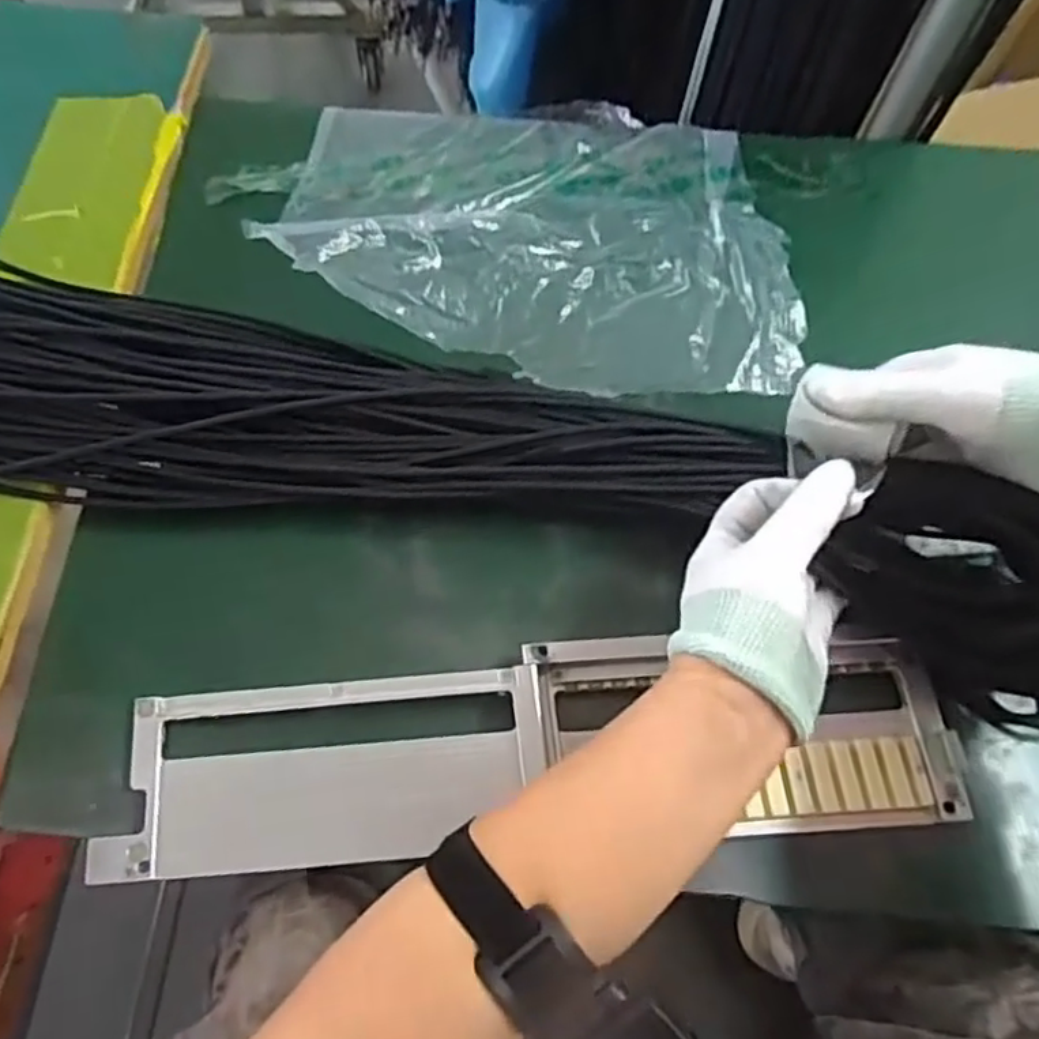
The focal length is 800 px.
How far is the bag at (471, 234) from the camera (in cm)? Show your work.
Endpoints: (206, 200), (783, 231)
Actual size ≈ 36.6 cm
Size in the image = √((783 − 206)² + (231 − 200)²) = 578 px
Distance = focal length × actual size ÷ size in the image = 800 × 36.6 ÷ 578 = 50.7 cm
